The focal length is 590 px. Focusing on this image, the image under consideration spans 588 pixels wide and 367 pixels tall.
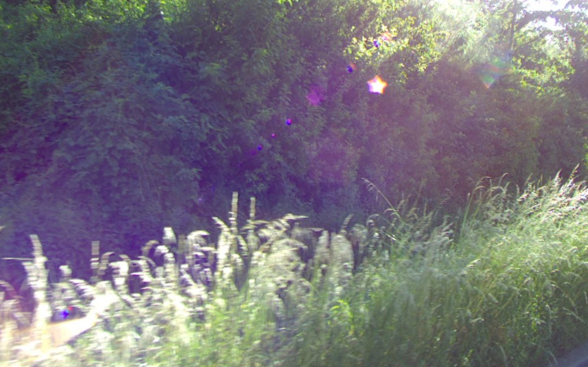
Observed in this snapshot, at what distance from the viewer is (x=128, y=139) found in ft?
22.5

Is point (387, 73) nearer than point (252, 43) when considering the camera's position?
No

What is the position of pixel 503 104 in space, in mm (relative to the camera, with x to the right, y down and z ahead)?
(6042, -2216, 18063)

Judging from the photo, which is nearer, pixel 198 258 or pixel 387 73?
pixel 198 258

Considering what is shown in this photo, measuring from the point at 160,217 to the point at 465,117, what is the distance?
876cm

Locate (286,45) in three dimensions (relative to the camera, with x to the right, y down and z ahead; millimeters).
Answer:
(-129, -2158, 9591)

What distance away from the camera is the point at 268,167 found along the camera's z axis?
9.70 metres

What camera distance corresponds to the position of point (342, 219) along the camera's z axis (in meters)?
9.22

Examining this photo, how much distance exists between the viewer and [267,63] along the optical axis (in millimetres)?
8793

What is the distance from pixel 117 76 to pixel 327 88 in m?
4.34

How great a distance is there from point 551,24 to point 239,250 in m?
35.8

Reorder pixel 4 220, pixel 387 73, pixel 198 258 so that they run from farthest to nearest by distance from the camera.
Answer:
pixel 387 73 → pixel 198 258 → pixel 4 220

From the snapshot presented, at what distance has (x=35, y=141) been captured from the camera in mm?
7103

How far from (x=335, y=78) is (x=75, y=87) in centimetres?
490

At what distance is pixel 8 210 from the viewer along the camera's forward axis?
5872 millimetres

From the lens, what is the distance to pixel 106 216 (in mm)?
6599

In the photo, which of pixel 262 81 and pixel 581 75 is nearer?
pixel 262 81

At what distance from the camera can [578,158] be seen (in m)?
22.8

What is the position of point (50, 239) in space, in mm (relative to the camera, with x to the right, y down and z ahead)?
(-2442, 544, 5694)

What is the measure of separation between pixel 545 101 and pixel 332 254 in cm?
1406

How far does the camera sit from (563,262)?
5.55 metres

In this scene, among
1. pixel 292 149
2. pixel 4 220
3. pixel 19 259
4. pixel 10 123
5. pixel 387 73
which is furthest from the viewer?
pixel 387 73

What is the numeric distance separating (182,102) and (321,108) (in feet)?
9.32
